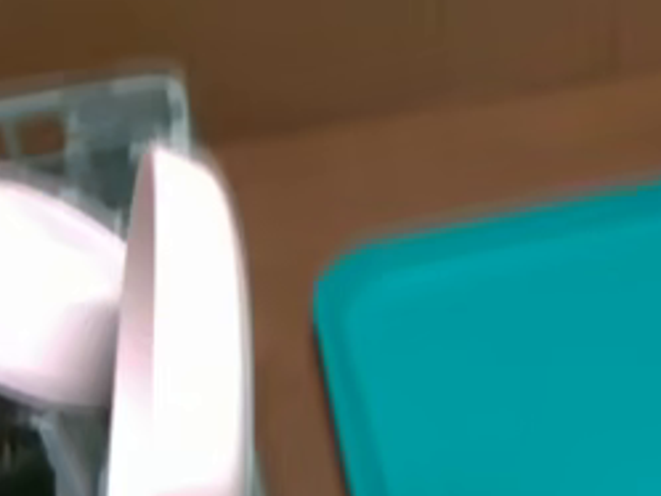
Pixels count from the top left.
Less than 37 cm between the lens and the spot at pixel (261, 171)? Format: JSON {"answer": false}
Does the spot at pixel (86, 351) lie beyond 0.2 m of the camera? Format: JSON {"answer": true}
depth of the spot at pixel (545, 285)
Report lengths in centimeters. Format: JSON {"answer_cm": 48.1}
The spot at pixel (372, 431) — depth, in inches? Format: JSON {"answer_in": 16.4}
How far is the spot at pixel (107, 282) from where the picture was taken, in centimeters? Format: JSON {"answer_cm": 37.3}
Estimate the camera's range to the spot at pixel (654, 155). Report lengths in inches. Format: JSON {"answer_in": 22.9}
